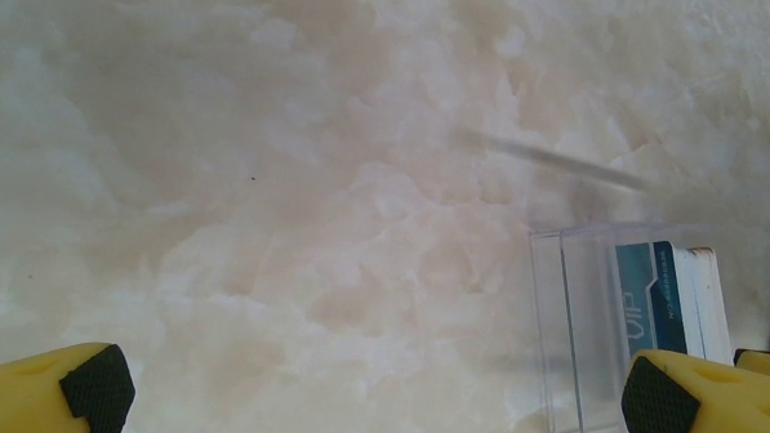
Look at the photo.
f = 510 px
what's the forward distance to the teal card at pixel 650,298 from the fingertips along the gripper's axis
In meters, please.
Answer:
0.121
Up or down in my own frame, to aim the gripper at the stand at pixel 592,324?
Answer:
down
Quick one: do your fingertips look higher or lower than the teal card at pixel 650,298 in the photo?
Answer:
Lower
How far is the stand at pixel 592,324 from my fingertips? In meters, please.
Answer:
0.214
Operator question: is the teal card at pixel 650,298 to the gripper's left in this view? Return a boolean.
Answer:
False
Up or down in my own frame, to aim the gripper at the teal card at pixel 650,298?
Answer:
down
